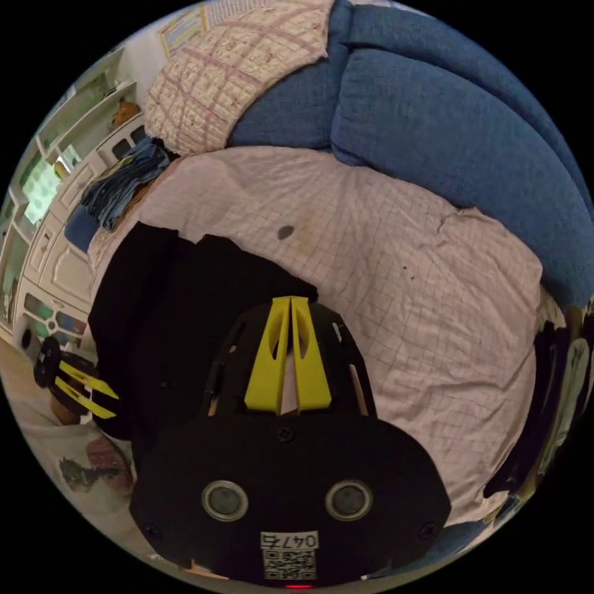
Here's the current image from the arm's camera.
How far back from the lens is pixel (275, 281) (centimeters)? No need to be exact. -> 24cm
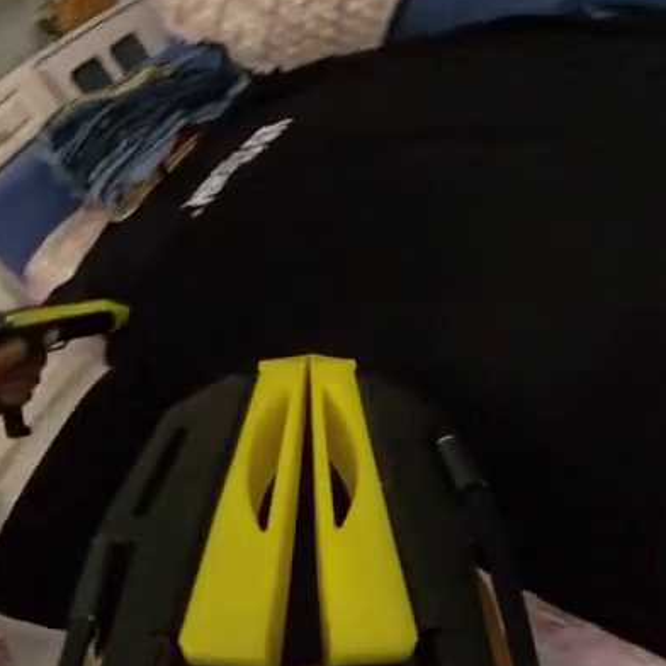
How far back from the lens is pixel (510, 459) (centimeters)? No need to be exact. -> 25cm
